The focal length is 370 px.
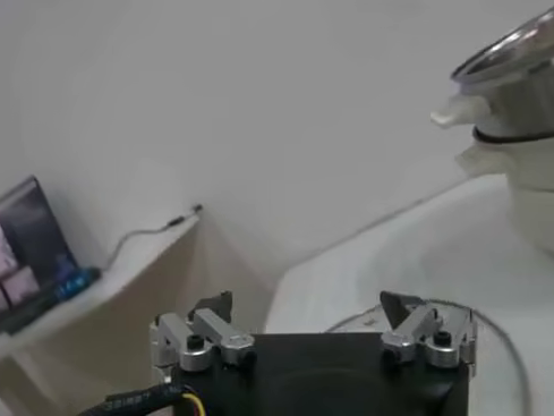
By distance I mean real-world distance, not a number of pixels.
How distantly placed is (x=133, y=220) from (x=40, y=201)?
0.681 ft

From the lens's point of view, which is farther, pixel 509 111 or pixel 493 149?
pixel 493 149

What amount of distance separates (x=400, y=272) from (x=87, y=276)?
0.497 m

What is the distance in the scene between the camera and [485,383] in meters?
0.305

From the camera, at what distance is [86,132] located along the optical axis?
0.818 meters

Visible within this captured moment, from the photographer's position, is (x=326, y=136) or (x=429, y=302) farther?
(x=326, y=136)

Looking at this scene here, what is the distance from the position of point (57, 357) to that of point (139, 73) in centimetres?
80.1

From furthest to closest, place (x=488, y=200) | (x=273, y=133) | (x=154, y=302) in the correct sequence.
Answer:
(x=154, y=302), (x=273, y=133), (x=488, y=200)

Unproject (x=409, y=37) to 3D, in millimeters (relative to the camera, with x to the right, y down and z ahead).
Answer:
(233, -298, 646)

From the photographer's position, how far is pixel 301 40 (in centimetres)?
68.1

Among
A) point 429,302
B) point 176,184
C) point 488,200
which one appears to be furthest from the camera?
point 176,184

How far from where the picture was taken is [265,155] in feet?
2.486

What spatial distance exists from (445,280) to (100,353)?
0.911m

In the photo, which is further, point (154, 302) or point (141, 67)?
point (154, 302)

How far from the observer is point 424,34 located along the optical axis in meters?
0.639

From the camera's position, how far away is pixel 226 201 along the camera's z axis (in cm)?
80.2

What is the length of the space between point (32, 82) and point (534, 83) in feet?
2.991

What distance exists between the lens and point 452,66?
2.120 feet

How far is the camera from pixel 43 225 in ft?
2.784

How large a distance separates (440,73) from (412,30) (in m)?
0.089

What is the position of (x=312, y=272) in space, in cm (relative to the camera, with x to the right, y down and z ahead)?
(6.9, 12.5, 72.2)

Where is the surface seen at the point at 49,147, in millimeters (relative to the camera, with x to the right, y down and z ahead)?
(-512, -135, 847)

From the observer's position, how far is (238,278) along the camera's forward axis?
0.851 meters
